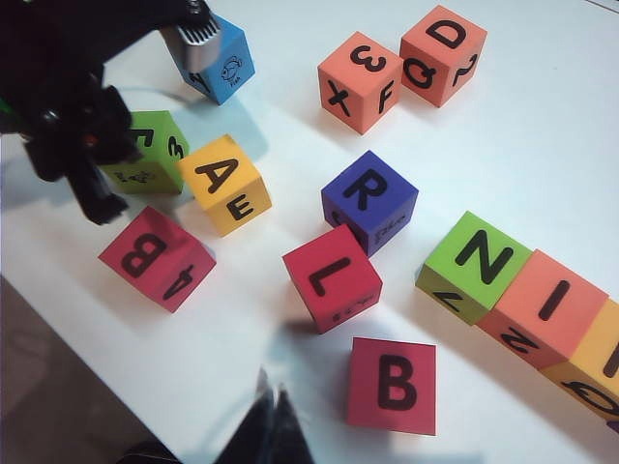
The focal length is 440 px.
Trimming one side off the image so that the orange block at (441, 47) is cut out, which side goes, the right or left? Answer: right
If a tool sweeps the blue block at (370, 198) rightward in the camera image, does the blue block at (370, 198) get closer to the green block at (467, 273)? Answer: yes
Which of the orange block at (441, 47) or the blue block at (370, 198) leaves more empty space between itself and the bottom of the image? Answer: the orange block
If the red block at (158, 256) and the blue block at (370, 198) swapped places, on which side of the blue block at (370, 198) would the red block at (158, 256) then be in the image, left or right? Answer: right
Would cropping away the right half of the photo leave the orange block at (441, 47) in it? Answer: no
